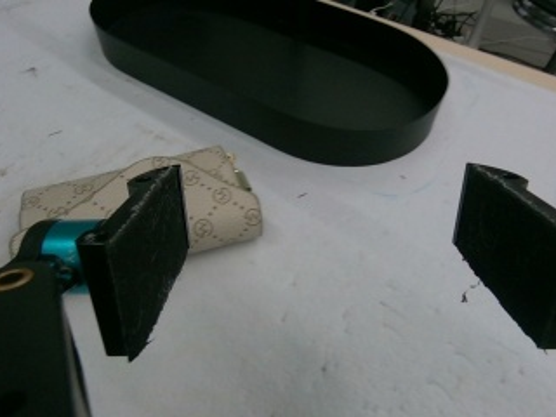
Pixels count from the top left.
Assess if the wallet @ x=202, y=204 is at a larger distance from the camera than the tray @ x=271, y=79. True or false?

false

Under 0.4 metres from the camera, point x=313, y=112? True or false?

true

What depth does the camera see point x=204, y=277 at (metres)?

It's 0.186 metres away.

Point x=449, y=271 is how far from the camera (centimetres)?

Close to 19.3 centimetres.

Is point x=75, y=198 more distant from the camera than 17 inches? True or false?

false

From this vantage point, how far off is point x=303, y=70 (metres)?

Roughly 0.311 metres.

